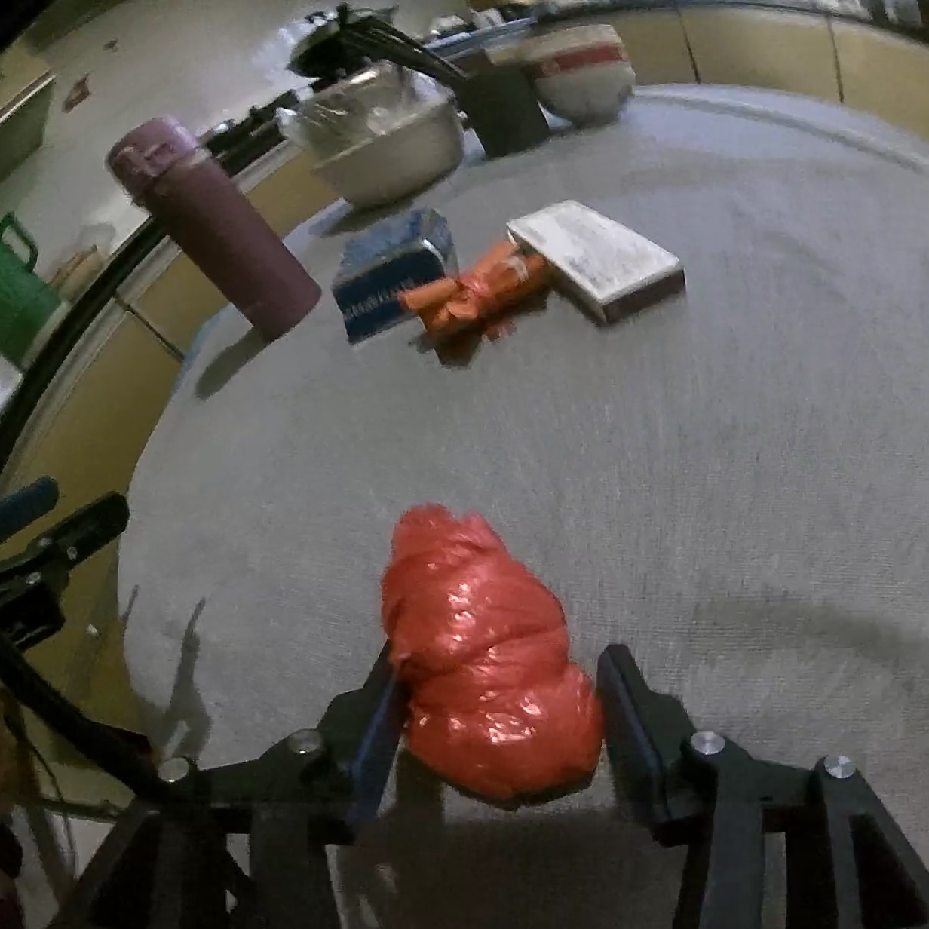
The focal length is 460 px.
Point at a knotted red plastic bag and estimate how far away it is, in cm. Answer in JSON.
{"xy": [505, 716], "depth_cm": 8.7}
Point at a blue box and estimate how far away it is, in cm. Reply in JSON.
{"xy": [401, 253], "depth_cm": 21.4}
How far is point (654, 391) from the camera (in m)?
0.16
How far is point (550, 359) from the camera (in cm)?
18.7
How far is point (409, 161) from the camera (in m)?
0.34
